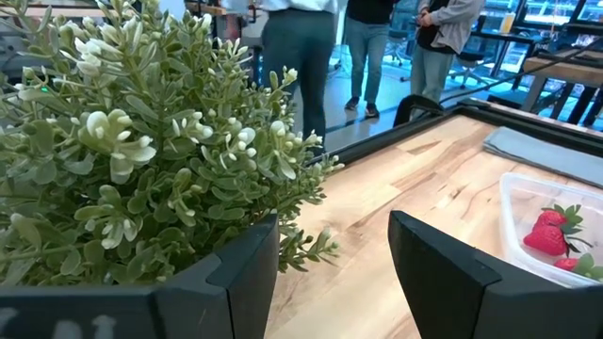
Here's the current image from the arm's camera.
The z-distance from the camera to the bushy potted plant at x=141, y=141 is 8.1 cm.
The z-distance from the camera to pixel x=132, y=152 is 8.2 cm.
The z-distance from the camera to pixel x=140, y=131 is 10.7 cm.
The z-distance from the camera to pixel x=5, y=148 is 8.7 cm.
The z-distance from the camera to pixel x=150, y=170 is 10.2 cm.
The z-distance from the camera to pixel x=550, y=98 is 234.1 cm.
